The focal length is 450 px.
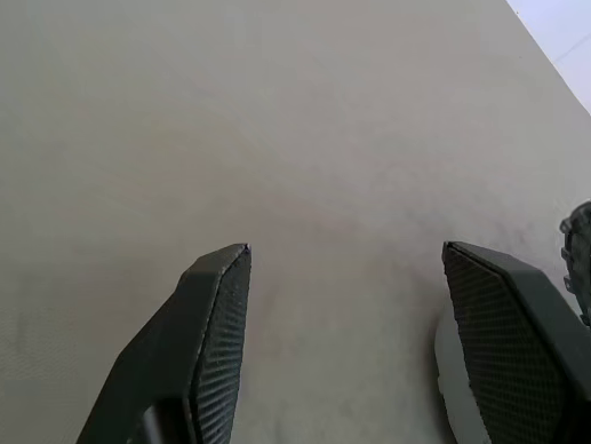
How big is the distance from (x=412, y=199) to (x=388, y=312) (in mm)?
69

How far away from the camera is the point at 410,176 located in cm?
22.9

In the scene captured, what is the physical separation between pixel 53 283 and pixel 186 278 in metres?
0.05

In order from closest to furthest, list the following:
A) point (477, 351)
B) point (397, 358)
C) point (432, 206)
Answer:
1. point (477, 351)
2. point (397, 358)
3. point (432, 206)

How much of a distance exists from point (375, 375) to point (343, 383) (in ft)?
0.05

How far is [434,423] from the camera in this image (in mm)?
157

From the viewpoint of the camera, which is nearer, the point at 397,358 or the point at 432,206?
the point at 397,358

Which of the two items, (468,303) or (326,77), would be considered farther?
(326,77)

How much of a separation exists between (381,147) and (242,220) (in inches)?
3.99

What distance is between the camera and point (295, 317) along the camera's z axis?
0.15 meters

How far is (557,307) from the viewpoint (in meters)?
0.07

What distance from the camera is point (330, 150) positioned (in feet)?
0.67

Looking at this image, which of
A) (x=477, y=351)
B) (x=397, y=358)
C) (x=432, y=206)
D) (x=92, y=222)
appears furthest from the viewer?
(x=432, y=206)

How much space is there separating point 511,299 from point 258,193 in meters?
0.11

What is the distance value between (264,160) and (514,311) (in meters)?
0.12

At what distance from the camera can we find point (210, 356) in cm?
6.8

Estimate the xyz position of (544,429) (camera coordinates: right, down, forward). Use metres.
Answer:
(0.035, 0.029, 0.062)

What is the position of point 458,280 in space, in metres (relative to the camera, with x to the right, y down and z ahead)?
(0.035, 0.012, 0.095)

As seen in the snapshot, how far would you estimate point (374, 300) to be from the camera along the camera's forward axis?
0.17 metres

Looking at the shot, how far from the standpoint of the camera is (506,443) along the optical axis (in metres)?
0.07

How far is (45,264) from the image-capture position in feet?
0.36

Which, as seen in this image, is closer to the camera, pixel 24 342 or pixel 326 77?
pixel 24 342

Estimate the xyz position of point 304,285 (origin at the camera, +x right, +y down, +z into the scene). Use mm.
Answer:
(3, 22, 156)
